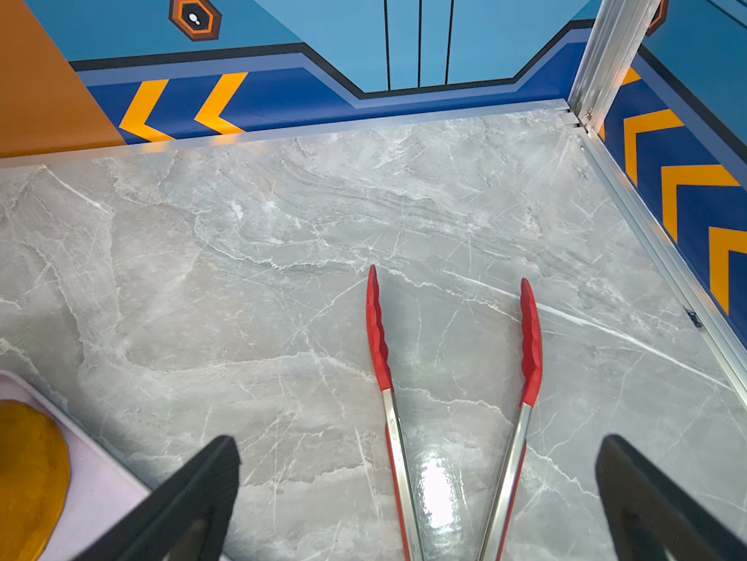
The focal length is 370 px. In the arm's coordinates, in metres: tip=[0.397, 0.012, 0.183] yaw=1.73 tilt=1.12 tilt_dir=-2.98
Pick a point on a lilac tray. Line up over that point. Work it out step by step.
Lilac tray: at (106, 491)
Spot straight below the gripper: (418, 511)
Gap right in the image ~ -0.194 m
Gap up in the image ~ 0.007 m
Image right, in the arm's axes = (cos(yaw), sin(yaw)) = (cos(1.73), sin(1.73)) = (-0.159, 0.987)
Image up, in the arm's axes = (-sin(yaw), cos(yaw)) = (-0.987, -0.159)
Move = gap right * image right + gap up * image up = -0.194 * (-0.159, 0.987) + 0.007 * (-0.987, -0.159) = (0.024, -0.193) m
New position = tip + move = (0.397, 0.012) + (0.024, -0.193) = (0.421, -0.181) m
Distance to move = sqrt(0.024**2 + (-0.193)**2) = 0.194 m
Already lined up (within 0.02 m)? 0.194 >= 0.02, so no
